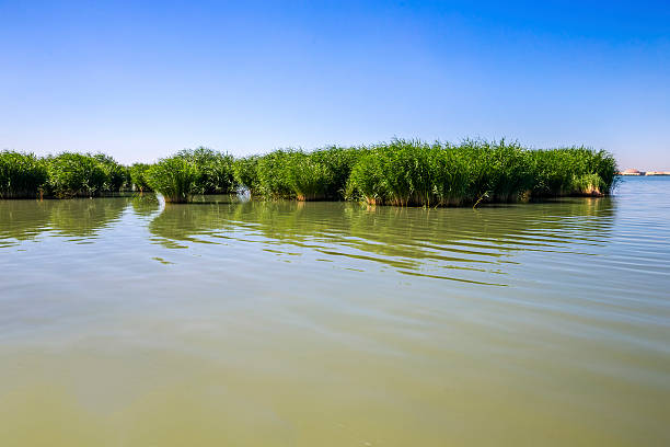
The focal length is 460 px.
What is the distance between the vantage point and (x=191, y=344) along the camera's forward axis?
143 inches

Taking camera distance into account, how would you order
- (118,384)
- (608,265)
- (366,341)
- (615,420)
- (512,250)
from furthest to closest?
(512,250) → (608,265) → (366,341) → (118,384) → (615,420)

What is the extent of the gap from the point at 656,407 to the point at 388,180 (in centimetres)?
1657

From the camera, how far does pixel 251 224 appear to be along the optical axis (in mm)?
13328

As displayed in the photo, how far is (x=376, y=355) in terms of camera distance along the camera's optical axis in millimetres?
3393

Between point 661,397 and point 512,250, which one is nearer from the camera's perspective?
point 661,397

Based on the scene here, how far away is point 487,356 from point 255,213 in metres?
15.1

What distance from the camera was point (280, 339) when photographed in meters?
3.75

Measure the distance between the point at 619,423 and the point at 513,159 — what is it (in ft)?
67.6

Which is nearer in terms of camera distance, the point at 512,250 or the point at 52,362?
the point at 52,362

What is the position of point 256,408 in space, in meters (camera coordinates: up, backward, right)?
(-1.08, -2.67, -0.46)

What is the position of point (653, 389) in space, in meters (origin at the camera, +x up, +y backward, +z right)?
(-1.03, -2.82, 1.97)

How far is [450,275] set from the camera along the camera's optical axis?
19.7ft

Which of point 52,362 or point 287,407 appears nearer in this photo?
point 287,407

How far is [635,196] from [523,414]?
97.9 feet

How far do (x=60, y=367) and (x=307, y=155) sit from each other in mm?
24392

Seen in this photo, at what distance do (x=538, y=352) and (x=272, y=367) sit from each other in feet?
6.48

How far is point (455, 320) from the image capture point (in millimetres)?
4145

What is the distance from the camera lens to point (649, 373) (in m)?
3.05

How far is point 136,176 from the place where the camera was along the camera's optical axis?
38.6 m

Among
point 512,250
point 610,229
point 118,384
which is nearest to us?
point 118,384

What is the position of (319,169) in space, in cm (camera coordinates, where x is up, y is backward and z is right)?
(295, -2477, -86)

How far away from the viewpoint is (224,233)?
35.4 ft
